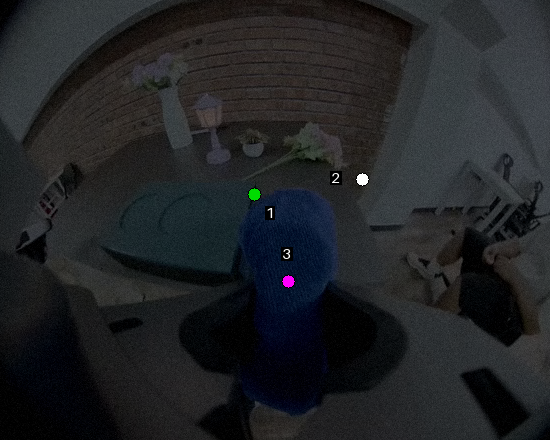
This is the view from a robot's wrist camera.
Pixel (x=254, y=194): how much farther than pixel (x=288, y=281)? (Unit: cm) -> Around 14.1 cm.
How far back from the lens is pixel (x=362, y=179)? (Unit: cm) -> Around 95.3 cm.
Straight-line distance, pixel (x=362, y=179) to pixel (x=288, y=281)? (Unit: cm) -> Around 111.9 cm.
